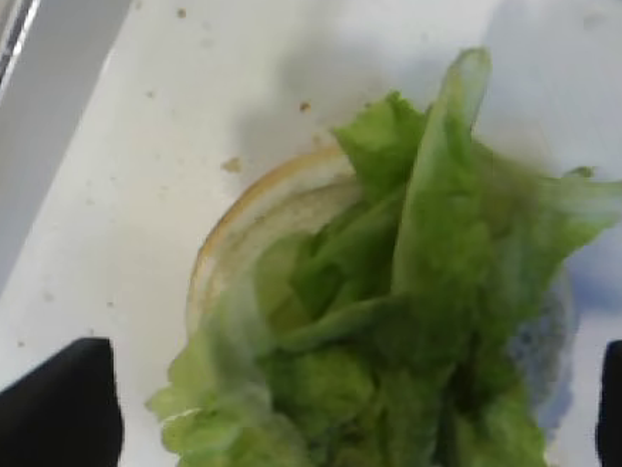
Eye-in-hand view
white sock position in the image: not in this picture
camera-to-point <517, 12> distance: 14.6 cm
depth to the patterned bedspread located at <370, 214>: patterned bedspread not visible
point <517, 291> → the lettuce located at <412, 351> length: 2.7 cm
